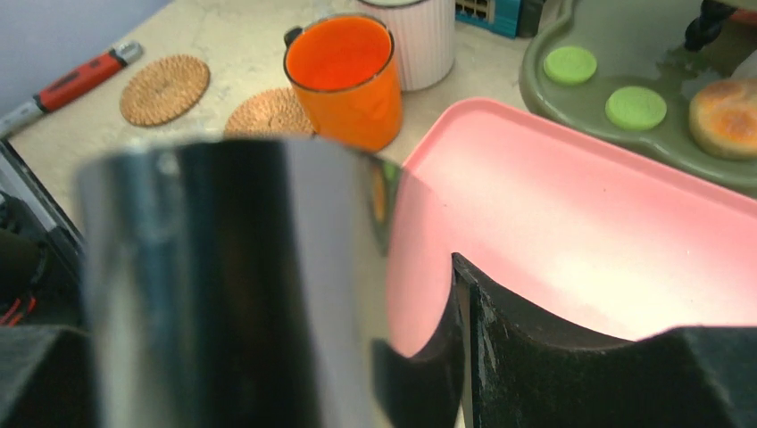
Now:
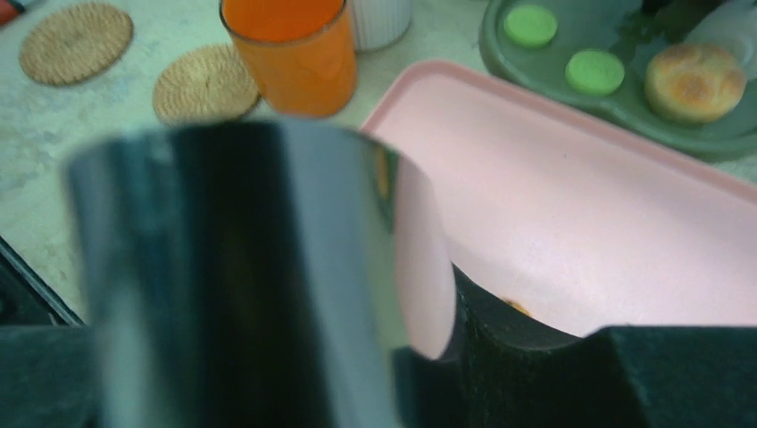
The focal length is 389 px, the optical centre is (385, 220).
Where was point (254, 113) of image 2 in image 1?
hidden
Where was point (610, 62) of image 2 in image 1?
[651, 98]
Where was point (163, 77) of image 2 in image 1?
[233, 117]
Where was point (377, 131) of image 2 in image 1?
[421, 165]
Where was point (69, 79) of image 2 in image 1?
[157, 121]
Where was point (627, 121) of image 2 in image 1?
[668, 156]
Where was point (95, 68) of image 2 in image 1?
[178, 111]
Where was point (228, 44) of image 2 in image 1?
[289, 88]
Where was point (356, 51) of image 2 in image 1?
[402, 92]
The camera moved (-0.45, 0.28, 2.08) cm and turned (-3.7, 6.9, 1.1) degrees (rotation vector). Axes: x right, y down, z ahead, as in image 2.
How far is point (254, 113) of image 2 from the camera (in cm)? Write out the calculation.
Match in image 1: hidden, so can't triangulate
Depth by eye: about 32.9 cm
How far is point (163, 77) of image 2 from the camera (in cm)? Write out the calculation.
Match in image 1: (233, 117)
Lens distortion: small
With the camera's turn undone = (233, 117) rotated by (3.7, -6.9, -1.1) degrees = (170, 86)
Parallax in y = 86 - 77 = 9 px, too small to triangulate
Depth by eye: about 34.8 cm
